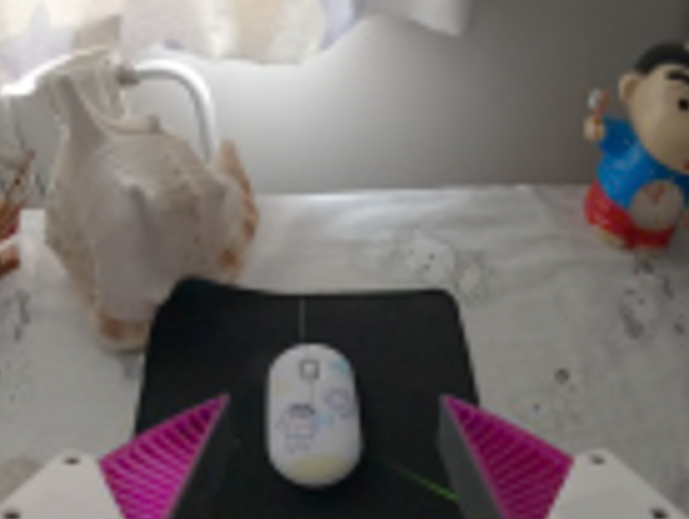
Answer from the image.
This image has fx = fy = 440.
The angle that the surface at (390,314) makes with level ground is 1 deg.
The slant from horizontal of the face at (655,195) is 89 deg.
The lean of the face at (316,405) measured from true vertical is 85 deg.
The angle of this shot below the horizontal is 47 deg.
